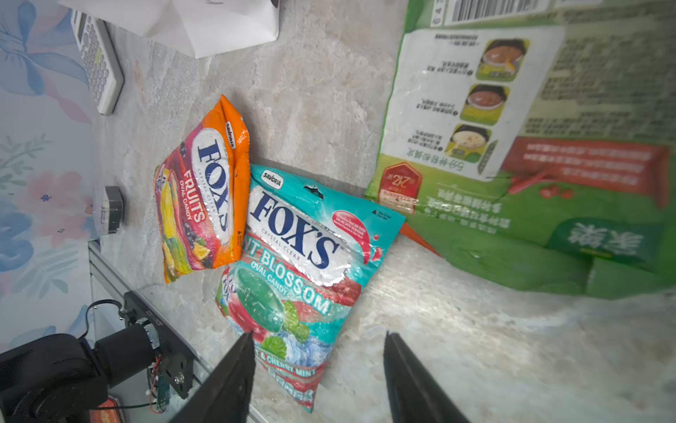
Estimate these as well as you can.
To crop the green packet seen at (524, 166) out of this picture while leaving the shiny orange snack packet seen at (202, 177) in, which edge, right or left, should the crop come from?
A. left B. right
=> B
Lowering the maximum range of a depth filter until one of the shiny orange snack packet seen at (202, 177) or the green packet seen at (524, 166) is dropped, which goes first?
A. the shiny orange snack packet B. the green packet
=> A
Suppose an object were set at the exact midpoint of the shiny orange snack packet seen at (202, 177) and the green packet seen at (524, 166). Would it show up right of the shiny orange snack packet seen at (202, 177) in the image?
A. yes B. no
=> A
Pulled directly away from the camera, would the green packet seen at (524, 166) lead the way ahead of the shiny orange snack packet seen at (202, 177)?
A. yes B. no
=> B
